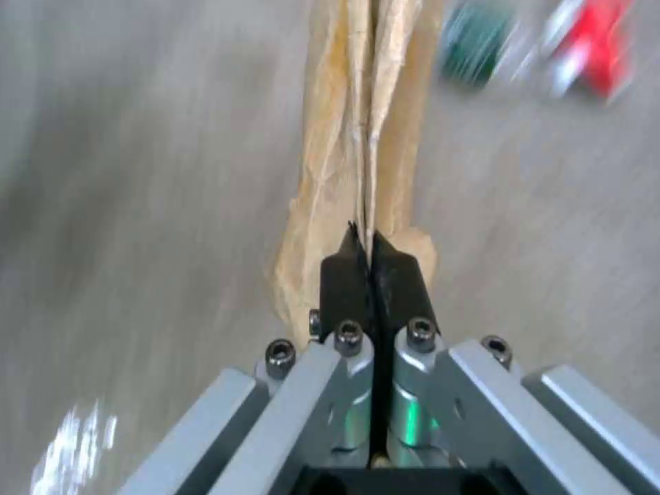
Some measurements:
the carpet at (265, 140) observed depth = 384 mm
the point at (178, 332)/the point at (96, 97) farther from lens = the point at (96, 97)
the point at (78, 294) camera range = 326 mm
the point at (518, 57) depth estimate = 422 mm
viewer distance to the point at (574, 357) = 303 mm
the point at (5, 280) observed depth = 331 mm
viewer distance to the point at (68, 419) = 289 mm
